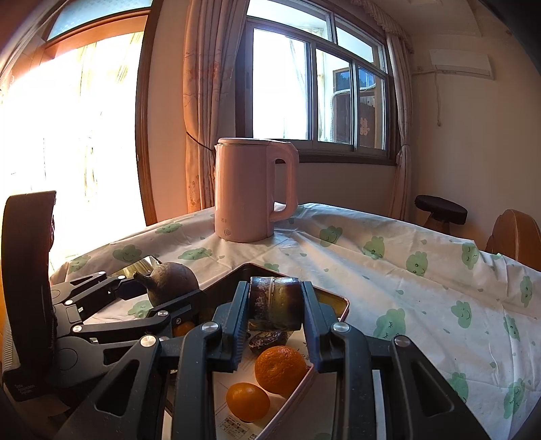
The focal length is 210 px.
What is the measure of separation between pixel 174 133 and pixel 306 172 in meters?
0.882

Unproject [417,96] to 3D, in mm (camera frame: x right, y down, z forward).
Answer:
(1723, -1630, 1617)

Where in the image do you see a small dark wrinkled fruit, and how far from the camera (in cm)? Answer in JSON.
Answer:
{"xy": [267, 338], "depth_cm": 18.8}

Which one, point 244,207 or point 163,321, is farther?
point 244,207

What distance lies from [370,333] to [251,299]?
0.187 metres

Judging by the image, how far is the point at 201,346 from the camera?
0.064m

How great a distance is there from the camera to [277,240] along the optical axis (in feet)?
1.465

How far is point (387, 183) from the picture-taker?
1948 millimetres

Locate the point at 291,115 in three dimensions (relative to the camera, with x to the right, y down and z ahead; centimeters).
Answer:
(13.3, -82.9, 130.0)

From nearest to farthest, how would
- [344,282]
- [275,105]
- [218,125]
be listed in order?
1. [344,282]
2. [218,125]
3. [275,105]

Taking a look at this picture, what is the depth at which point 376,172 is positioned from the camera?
5.881 ft

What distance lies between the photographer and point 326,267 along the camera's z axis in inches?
13.54

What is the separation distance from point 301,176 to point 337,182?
1.228 feet

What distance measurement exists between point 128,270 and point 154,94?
0.934 meters

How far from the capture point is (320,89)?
133.3cm

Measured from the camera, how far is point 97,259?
0.998 feet

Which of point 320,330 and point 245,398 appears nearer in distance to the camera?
point 320,330

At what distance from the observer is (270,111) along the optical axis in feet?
3.942
